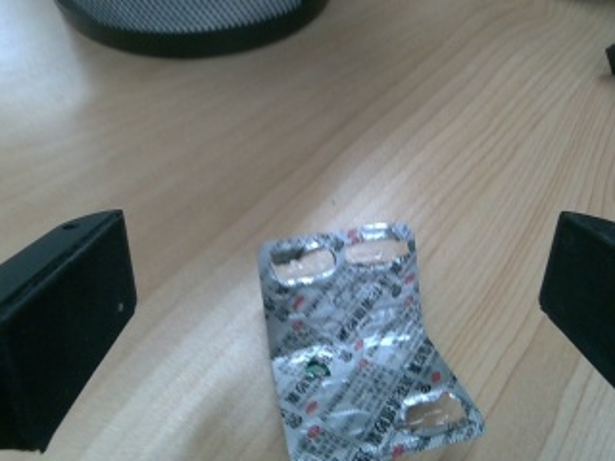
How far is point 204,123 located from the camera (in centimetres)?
21.3

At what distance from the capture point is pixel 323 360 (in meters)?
0.145

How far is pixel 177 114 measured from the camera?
0.216 meters

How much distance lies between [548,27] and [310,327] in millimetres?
278

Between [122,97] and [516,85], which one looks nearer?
[122,97]

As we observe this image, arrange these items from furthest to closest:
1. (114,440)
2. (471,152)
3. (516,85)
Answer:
(516,85), (471,152), (114,440)

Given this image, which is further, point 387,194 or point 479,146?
point 479,146

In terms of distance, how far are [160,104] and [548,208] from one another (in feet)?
0.657

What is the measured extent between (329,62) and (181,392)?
19.5cm

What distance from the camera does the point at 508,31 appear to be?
0.279 metres

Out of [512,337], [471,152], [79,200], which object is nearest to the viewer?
[512,337]

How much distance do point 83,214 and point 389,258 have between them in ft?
0.427

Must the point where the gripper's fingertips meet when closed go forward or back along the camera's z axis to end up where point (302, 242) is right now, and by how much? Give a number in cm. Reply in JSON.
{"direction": "forward", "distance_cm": 3.3}

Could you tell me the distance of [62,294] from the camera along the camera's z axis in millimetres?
70

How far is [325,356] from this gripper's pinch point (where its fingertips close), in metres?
0.055

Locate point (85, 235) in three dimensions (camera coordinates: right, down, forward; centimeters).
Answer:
(-4.3, 0.1, 8.0)

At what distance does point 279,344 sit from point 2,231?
0.413 ft

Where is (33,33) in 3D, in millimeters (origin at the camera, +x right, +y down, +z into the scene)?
(-162, -117, 247)

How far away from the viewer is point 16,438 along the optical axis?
0.063m

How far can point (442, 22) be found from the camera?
27.9cm

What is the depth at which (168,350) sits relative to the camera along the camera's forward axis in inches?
5.90

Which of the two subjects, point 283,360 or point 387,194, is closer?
point 283,360

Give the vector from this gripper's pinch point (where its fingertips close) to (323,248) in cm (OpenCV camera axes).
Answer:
(-0.5, 0.4, 3.4)

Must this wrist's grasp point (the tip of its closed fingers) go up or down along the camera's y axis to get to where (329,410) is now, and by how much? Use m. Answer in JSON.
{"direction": "down", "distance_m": 0.052}

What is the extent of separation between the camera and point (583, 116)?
0.235m

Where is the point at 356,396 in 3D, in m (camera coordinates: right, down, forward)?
(0.015, 0.052, 0.130)

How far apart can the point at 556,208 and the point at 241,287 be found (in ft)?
0.494
